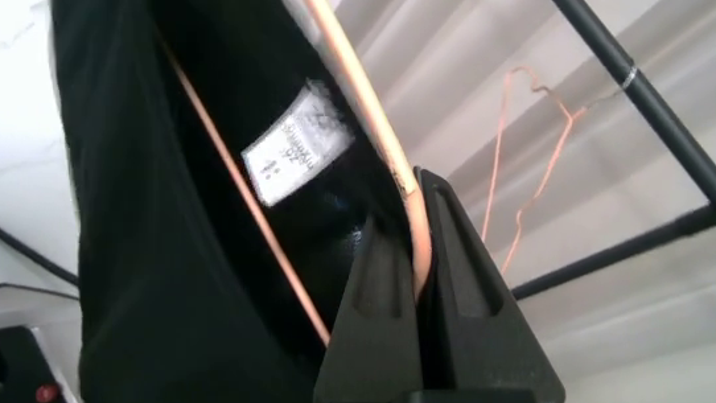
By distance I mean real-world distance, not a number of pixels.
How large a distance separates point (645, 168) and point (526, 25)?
392mm

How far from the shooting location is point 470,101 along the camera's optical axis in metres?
1.089

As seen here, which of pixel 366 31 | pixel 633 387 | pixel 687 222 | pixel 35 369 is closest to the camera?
pixel 687 222

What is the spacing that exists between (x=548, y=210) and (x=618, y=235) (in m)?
0.169

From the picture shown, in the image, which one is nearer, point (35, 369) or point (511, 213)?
point (35, 369)

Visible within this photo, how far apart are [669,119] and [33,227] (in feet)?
4.145

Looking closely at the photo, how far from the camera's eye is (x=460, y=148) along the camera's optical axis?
45.66 inches

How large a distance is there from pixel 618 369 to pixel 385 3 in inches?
44.09

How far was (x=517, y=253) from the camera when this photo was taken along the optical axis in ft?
3.684

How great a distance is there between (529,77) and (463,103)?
0.636 ft

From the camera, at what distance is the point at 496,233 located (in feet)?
3.754

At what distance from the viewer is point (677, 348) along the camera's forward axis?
0.870m

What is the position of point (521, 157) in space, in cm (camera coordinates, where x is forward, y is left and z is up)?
(103.5, -40.1, 10.8)

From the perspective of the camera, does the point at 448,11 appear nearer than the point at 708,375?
No

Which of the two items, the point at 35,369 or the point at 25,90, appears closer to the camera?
the point at 35,369

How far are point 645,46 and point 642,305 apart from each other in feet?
1.775

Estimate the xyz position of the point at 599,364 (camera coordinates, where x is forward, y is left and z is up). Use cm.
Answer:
(101.5, -58.5, -39.5)

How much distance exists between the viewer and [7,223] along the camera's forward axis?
1024 mm

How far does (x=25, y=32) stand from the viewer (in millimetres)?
1223

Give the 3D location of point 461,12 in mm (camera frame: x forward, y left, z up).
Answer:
(1028, -254, 464)

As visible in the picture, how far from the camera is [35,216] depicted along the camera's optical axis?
1.052 metres

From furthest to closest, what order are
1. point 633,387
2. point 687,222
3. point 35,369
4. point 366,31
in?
point 366,31, point 633,387, point 35,369, point 687,222

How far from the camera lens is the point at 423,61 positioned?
1161 millimetres
